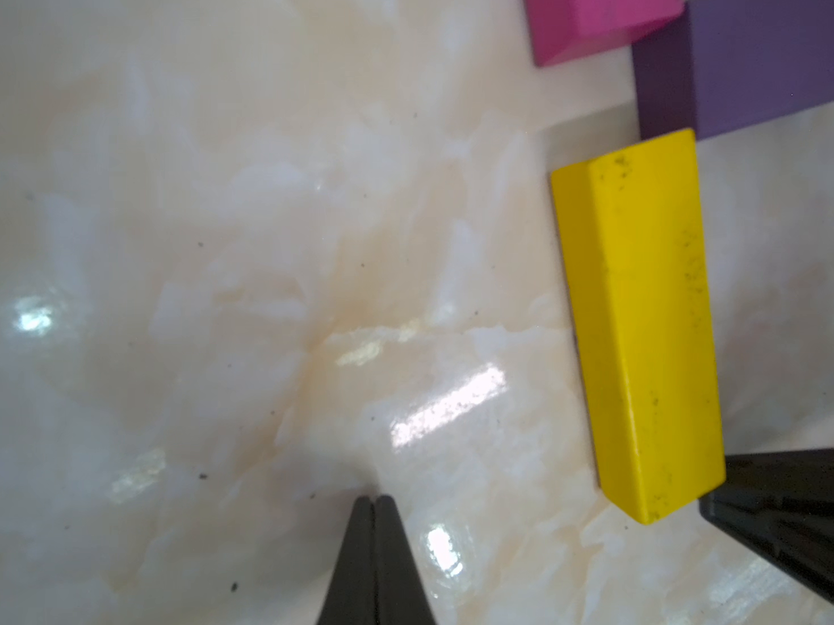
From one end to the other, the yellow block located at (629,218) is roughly 8.8 cm.
